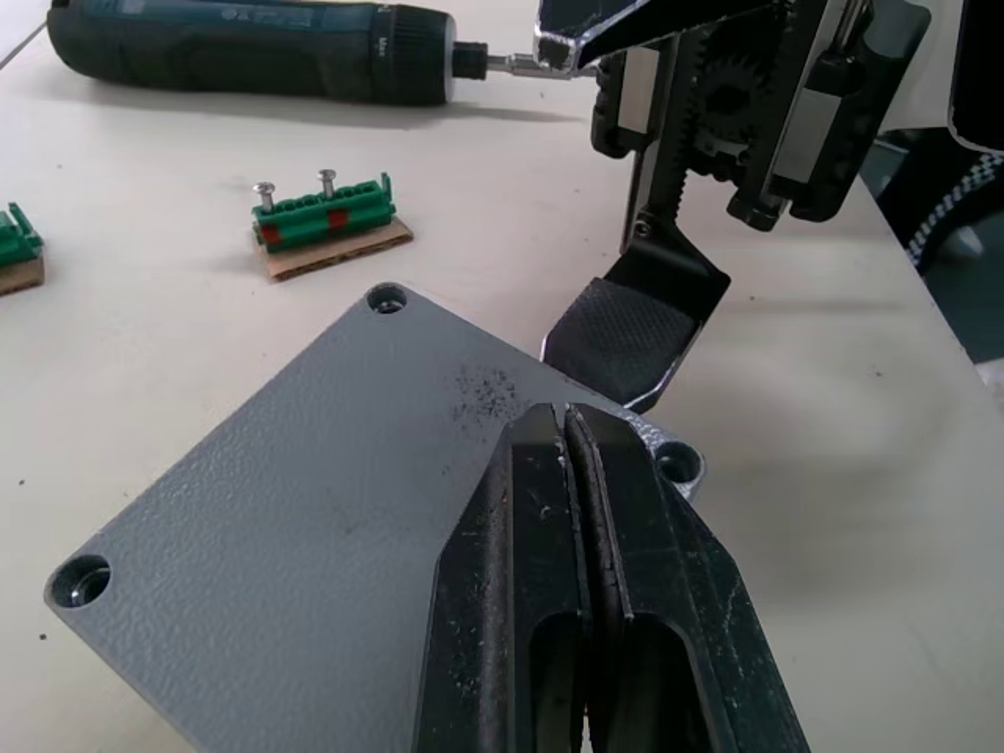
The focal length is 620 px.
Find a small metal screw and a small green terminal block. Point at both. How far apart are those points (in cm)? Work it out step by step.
Small metal screw: pixel (325, 176), depth ≈ 20.0 cm
Small green terminal block: pixel (311, 218), depth ≈ 20.5 cm
Gap in the image plane ≈ 1.4 cm
Depth gap = 20.5 - 20.0 = 0.5 cm
Total distance = √(gap in the image plane² + depth gap²) = √(1.4² + 0.5²) = 1.5 cm
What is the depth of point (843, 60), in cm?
11.8
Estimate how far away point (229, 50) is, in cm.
25.2
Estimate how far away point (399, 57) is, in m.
0.254
